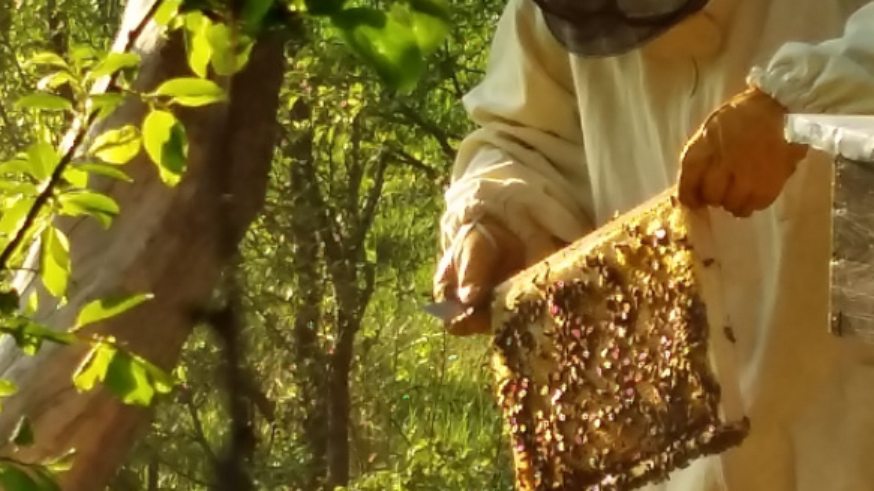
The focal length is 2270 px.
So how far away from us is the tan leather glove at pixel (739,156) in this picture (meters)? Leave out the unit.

2.286

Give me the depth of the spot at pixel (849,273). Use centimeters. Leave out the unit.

192.7

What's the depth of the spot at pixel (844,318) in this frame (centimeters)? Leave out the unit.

193.4

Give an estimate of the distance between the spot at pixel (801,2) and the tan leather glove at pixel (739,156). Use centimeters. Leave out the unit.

33.2

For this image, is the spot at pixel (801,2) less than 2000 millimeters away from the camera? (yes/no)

No.

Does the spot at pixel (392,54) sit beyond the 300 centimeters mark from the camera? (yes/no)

No.

